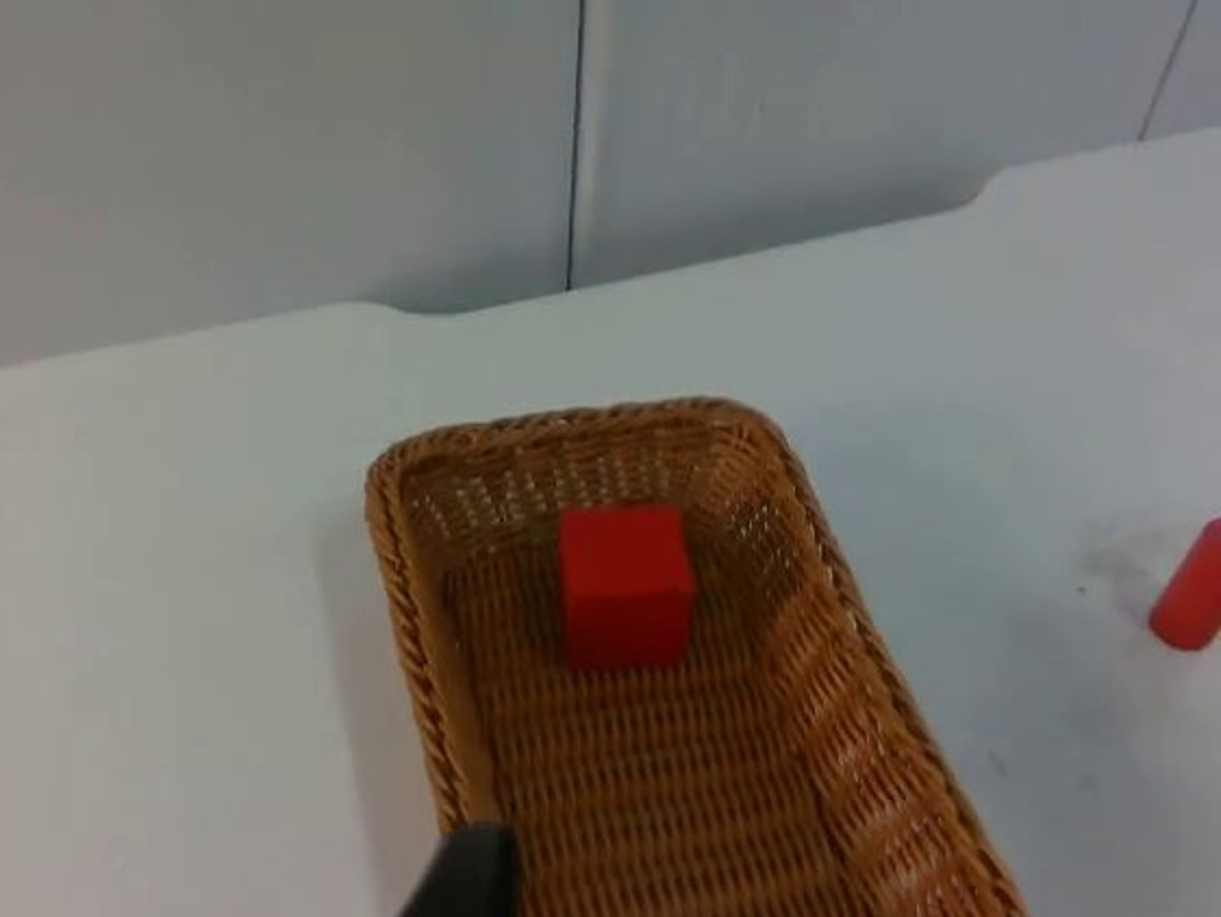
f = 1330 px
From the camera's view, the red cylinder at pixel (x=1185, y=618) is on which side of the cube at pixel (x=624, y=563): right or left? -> right
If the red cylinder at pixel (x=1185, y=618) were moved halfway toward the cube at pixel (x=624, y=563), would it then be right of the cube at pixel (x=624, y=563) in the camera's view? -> yes
